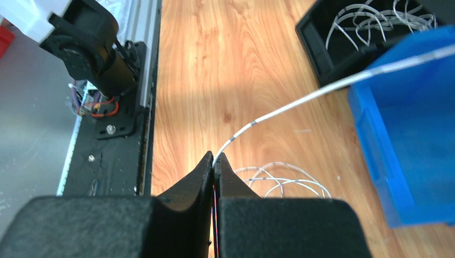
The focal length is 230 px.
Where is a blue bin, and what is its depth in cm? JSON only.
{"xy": [402, 101], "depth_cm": 27.4}
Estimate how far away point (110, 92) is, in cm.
37.0
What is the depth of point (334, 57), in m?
0.325
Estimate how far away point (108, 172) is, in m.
0.335
